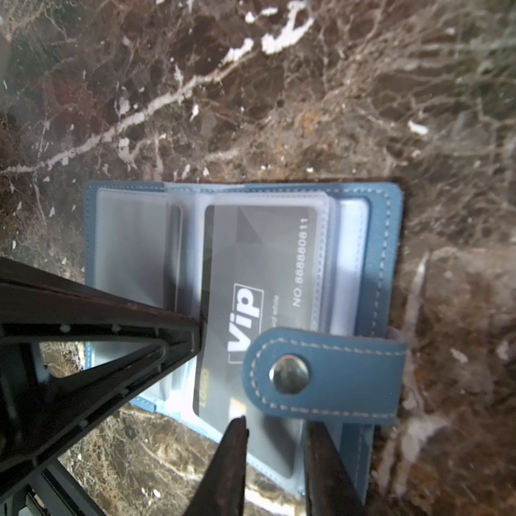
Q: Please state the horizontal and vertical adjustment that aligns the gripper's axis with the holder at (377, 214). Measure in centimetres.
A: right 3.3, up 6.1
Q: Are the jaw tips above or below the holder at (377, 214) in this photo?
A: below
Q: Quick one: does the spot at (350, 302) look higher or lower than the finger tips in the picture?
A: higher
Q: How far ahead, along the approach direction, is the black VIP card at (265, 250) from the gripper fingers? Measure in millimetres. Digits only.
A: 31
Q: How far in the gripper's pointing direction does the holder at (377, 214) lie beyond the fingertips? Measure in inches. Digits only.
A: 0.9
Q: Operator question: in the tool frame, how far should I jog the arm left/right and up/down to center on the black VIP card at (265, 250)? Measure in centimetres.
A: left 0.1, up 4.7
